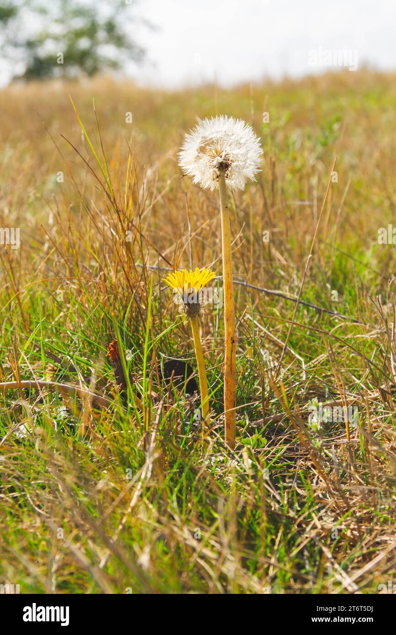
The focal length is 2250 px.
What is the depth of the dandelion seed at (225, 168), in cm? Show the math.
Edges: (227, 117), (227, 444)
Physical span: about 16.4 cm
Span in pixels = 444 - 117 = 327 px
Distance from the camera = focal length * physical span / span in pixels = 2250 * 16.4 / 327 = 112.8 cm
